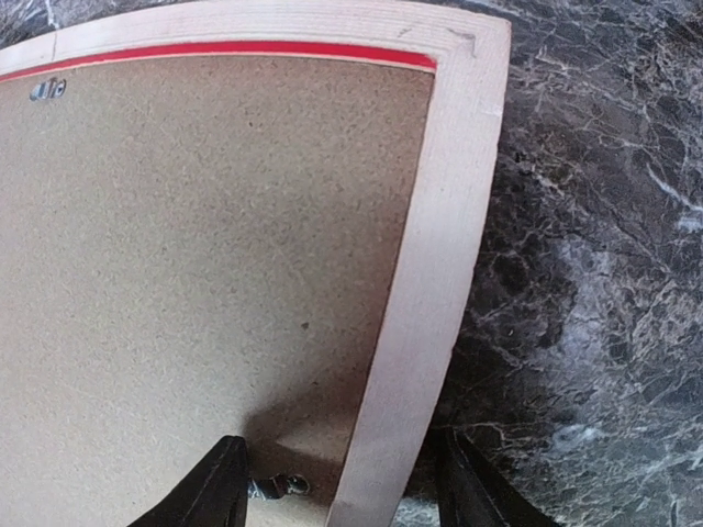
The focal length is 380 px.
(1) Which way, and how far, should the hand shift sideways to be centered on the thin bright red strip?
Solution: Right: 0.3 inches
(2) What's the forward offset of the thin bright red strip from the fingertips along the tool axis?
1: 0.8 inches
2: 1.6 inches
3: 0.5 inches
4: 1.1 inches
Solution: 2
